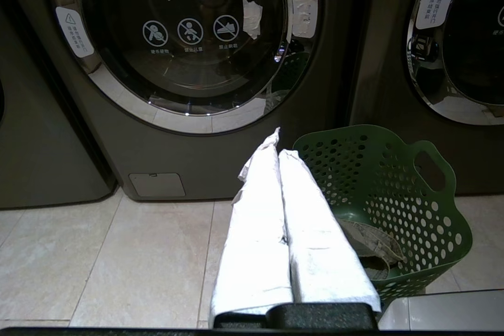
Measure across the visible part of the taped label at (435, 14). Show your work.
Real size ≈ 5.6 cm
Endpoints: (417, 14), (446, 14)
Apparent size = 446 - 417 = 29 px
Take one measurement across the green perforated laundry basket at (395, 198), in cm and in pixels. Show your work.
Real size ≈ 38.9 cm
Endpoints: (353, 126), (440, 275)
Apparent size = √((440 - 353)² + (275 - 126)²) = 173 px
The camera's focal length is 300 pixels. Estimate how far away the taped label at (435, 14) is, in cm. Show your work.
Distance from the camera = focal length × real size / apparent size = 300 × 5.6 / 29 = 57.9 cm
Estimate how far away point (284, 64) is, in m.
0.687
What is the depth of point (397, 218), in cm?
76.0
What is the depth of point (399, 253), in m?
0.757
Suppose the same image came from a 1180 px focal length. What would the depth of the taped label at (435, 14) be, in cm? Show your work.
Distance from the camera = focal length × real size / apparent size = 1180 × 5.6 / 29 = 227.9 cm
